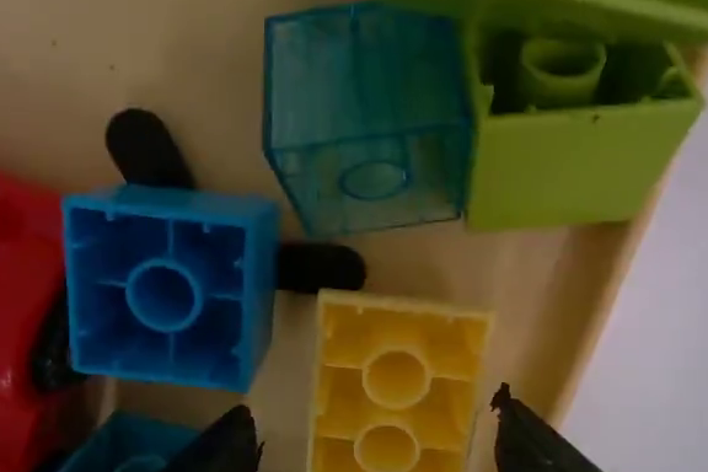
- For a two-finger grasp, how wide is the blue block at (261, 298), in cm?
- The true width of the blue block at (261, 298) is 3.6 cm.
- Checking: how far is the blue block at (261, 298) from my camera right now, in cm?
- The z-distance from the camera to the blue block at (261, 298) is 9.0 cm.
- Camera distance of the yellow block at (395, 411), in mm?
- Measured from the camera, the yellow block at (395, 411) is 94 mm away.
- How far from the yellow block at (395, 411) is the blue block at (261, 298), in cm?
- The real-world distance between the blue block at (261, 298) and the yellow block at (395, 411) is approximately 3.4 cm.
